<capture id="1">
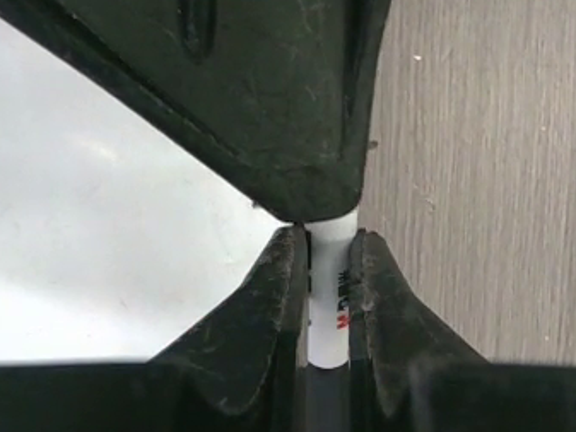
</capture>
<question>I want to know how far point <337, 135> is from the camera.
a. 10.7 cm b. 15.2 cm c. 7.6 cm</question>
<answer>a. 10.7 cm</answer>
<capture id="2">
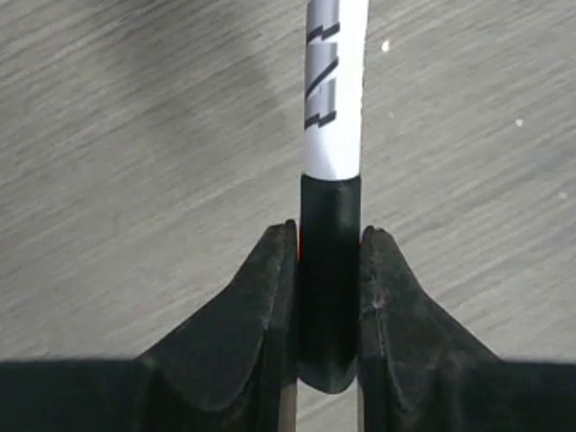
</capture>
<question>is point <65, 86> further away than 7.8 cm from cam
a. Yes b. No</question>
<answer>a. Yes</answer>
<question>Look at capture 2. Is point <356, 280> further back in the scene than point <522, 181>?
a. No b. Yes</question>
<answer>a. No</answer>
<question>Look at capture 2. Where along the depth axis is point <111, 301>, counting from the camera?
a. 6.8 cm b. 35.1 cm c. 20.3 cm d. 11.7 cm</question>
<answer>c. 20.3 cm</answer>
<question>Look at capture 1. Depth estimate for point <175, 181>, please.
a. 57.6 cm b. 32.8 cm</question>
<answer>b. 32.8 cm</answer>
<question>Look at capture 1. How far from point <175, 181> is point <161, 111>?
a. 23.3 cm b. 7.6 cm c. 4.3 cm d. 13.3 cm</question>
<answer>a. 23.3 cm</answer>
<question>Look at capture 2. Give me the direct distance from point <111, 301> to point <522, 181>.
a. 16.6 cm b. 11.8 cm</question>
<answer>b. 11.8 cm</answer>
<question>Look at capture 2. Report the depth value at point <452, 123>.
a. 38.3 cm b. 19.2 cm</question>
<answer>b. 19.2 cm</answer>
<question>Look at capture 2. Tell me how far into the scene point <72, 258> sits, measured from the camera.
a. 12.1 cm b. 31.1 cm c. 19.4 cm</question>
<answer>c. 19.4 cm</answer>
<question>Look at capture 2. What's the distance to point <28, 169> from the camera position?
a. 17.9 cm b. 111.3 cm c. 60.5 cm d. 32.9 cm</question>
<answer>a. 17.9 cm</answer>
